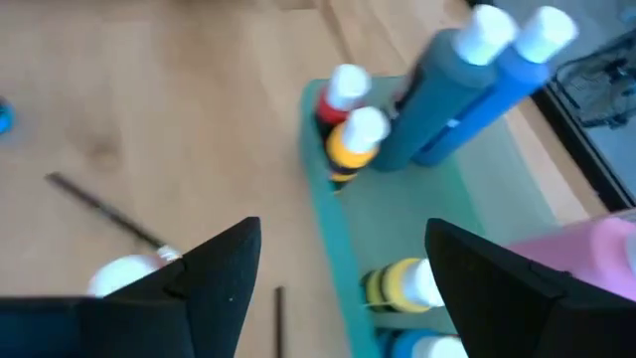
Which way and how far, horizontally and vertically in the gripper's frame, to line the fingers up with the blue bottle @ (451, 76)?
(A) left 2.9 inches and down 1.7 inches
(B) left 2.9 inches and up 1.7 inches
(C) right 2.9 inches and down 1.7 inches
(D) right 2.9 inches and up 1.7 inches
D
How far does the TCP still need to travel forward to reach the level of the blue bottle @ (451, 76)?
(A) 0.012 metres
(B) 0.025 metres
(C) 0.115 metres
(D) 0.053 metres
C
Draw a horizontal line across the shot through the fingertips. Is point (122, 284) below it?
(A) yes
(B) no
A
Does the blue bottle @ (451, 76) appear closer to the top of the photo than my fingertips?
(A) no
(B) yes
B
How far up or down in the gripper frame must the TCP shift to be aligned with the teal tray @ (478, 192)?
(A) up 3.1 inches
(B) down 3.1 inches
B
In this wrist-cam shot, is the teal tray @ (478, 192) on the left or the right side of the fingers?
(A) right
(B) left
A
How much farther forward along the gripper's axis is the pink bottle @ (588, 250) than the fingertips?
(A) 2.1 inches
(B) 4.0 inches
A
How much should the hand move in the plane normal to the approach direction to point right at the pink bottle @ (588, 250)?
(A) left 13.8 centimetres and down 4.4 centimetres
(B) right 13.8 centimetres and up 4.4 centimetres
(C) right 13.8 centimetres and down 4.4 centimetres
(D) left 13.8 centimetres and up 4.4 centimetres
C
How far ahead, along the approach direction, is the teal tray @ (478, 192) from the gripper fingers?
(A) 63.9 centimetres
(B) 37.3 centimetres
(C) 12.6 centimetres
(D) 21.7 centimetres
D
